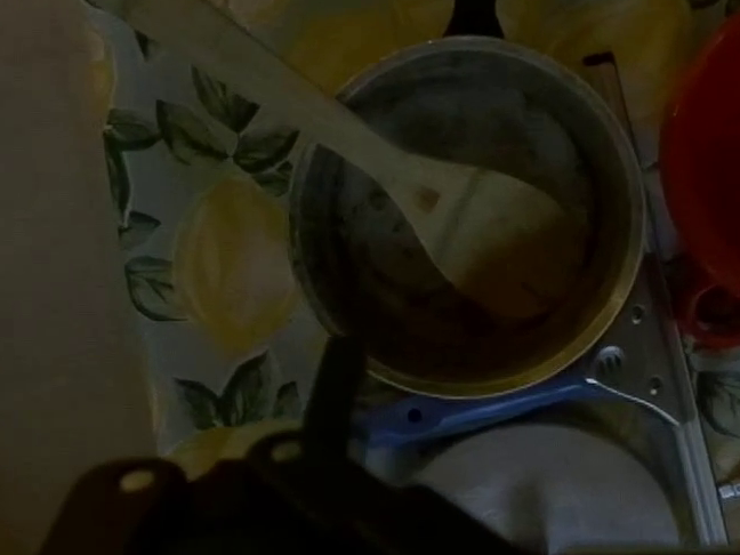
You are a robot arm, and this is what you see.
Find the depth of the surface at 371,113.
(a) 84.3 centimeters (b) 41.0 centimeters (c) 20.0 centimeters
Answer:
b
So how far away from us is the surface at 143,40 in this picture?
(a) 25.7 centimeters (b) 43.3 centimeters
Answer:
b
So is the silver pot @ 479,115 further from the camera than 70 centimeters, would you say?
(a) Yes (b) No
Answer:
b
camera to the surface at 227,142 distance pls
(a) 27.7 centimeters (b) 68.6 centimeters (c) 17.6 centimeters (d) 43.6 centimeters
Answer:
d
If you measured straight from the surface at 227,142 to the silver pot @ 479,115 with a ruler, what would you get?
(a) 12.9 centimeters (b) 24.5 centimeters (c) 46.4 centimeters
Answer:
a
